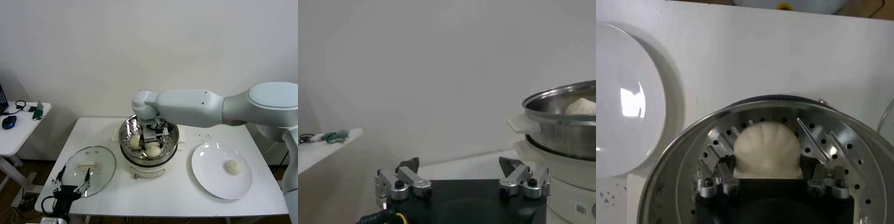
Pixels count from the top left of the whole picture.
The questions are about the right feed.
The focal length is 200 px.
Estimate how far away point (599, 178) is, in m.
0.457
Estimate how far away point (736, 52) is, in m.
0.395
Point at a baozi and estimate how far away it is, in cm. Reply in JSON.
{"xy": [766, 149], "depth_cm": 22.6}
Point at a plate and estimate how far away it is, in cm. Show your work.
Position in the image: (616, 133)
Endpoints: (614, 26), (614, 176)
Apparent span = 176 − 26 = 150 px
Actual span ≈ 31.3 cm
Distance from the camera = focal length × actual span ÷ apparent span = 200 × 31.3 ÷ 150 = 41.7 cm
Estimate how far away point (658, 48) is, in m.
0.406
